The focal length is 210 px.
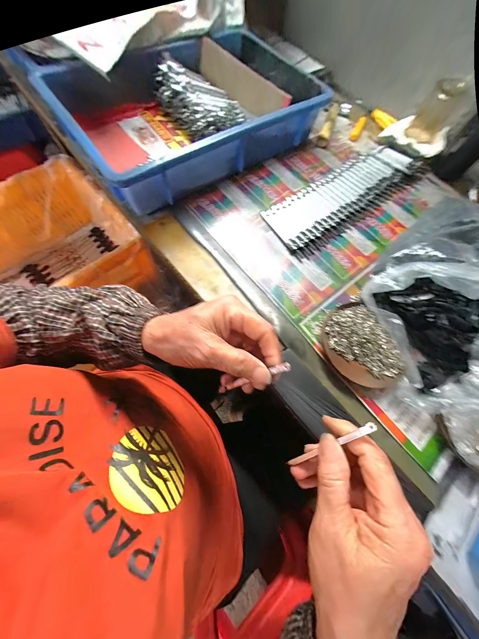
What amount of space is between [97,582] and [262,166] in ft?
1.806

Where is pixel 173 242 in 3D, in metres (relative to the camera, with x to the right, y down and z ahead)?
(-0.105, -0.122, 0.330)

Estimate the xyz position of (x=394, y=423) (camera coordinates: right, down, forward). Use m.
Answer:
(0.195, 0.130, 0.261)

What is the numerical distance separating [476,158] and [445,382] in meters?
0.455

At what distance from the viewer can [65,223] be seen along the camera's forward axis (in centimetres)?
63.0

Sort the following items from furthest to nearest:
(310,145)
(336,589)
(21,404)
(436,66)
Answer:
(436,66) > (310,145) > (21,404) > (336,589)

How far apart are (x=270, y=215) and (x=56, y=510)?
0.420 meters

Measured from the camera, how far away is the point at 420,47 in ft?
1.624

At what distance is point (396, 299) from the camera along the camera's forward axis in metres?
0.291

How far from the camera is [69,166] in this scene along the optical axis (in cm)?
51.2

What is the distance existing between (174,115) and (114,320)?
460 mm

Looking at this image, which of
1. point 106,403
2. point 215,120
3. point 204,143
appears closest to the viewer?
point 106,403

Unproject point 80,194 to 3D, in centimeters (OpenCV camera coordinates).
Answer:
(-41.3, -32.5, 54.0)

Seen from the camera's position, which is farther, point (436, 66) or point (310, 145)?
point (436, 66)

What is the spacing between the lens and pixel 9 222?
0.549 metres

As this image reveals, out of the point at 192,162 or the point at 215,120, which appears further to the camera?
the point at 215,120

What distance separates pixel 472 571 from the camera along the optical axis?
21.6 centimetres

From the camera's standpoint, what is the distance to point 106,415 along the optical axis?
0.687 ft

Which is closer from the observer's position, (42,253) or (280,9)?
(280,9)

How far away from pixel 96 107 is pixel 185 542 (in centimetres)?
67.1

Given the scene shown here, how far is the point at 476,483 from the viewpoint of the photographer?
9.58 inches

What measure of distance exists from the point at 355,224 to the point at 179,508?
0.467 meters

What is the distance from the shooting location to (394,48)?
1.617 feet
